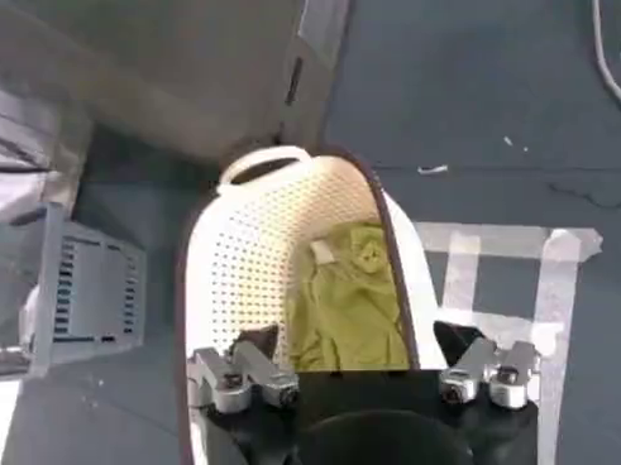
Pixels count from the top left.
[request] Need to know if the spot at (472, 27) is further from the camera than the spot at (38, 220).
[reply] Nope.
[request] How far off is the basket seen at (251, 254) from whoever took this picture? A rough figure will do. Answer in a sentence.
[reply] That's 22 inches.
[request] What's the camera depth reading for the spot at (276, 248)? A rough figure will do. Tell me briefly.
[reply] 23 inches from the camera.
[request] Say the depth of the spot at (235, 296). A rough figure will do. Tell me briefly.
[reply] 22 inches from the camera.
